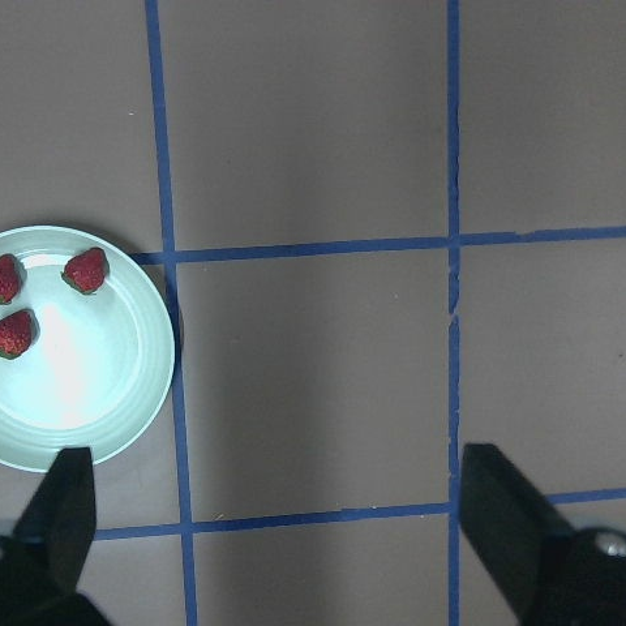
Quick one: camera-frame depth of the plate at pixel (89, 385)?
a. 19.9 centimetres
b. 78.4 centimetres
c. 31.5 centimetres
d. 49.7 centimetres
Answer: d. 49.7 centimetres
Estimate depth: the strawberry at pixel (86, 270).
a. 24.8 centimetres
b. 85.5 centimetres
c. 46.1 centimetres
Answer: c. 46.1 centimetres
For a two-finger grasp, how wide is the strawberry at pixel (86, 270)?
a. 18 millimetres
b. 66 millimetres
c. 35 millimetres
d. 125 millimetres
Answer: c. 35 millimetres
